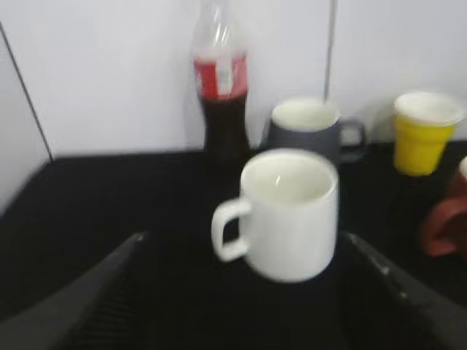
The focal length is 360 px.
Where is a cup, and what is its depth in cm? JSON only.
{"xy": [428, 117], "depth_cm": 41.3}
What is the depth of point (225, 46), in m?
0.387
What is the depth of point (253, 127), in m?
0.494
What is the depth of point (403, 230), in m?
0.342
